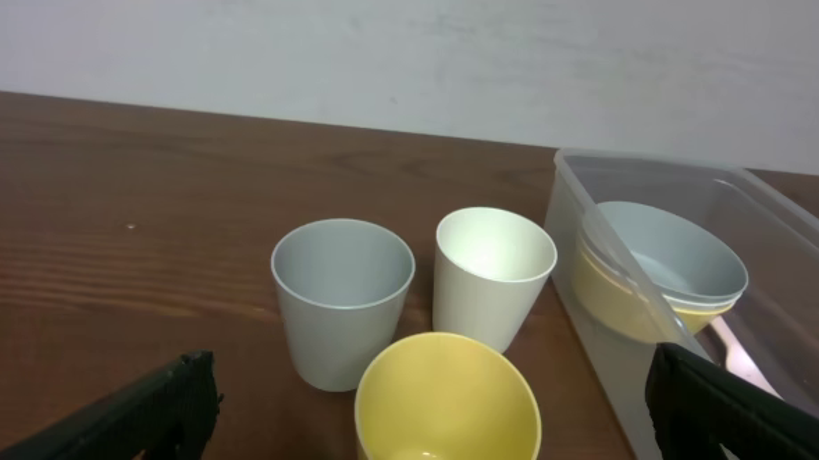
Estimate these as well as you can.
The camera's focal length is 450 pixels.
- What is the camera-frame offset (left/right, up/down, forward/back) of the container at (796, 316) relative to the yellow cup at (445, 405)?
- 27.0 centimetres right, 1.8 centimetres up, 11.1 centimetres forward.
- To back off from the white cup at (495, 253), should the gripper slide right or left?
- Left.
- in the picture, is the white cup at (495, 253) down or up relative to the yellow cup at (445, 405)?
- Up.
